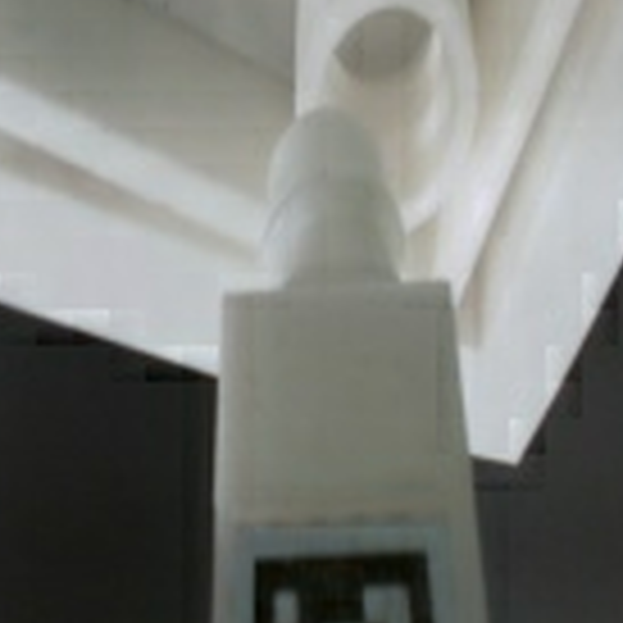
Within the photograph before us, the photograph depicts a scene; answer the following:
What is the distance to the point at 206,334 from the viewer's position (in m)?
0.15

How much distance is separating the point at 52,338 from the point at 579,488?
6.21 inches

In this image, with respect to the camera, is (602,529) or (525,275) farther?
(602,529)

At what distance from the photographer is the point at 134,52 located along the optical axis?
14.9 centimetres

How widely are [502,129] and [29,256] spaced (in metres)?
0.09

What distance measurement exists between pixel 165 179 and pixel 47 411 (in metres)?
0.09

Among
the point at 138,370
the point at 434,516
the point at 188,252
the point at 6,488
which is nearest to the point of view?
the point at 434,516

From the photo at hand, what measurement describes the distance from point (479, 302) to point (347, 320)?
75mm

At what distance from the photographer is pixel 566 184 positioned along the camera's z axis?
0.14 meters

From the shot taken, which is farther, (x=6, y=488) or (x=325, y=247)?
(x=6, y=488)

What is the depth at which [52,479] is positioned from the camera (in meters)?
0.22

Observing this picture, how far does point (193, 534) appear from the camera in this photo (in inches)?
9.02

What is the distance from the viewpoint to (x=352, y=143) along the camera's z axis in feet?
0.33

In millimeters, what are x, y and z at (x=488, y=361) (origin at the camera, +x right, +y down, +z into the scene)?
(39, 6, 157)

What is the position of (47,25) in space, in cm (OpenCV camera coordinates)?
(-5.2, -3.2, 14.4)

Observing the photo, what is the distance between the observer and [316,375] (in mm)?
82

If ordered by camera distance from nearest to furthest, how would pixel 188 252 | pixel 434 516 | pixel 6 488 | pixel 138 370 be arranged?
pixel 434 516
pixel 188 252
pixel 138 370
pixel 6 488

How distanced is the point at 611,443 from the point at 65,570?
17.4 cm

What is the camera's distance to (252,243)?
0.14m

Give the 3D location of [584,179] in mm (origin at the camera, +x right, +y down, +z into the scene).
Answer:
(52, -14, 138)

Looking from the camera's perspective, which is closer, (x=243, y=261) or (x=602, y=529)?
(x=243, y=261)

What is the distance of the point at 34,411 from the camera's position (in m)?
0.20

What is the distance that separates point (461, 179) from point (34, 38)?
8.6cm
